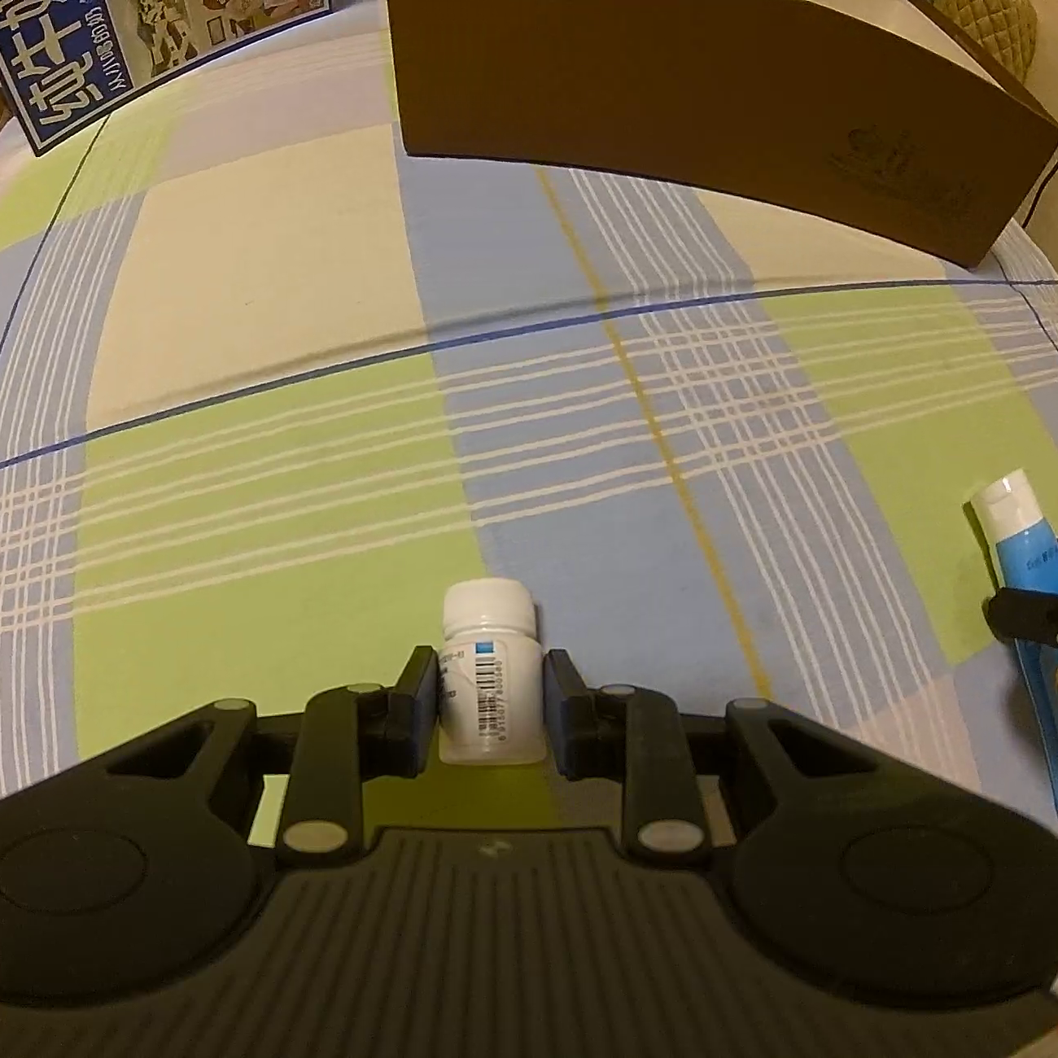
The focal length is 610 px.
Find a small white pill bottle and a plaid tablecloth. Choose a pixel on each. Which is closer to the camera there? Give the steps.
Small white pill bottle: pixel (489, 684), depth: about 14.0 cm
Plaid tablecloth: pixel (315, 455), depth: about 20.3 cm
Depths: 14.0 < 20.3
Closer to the camera: small white pill bottle
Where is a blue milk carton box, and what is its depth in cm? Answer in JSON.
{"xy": [95, 73], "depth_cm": 28.5}
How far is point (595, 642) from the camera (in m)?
0.177
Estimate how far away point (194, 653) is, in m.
0.173
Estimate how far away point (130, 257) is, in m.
0.248
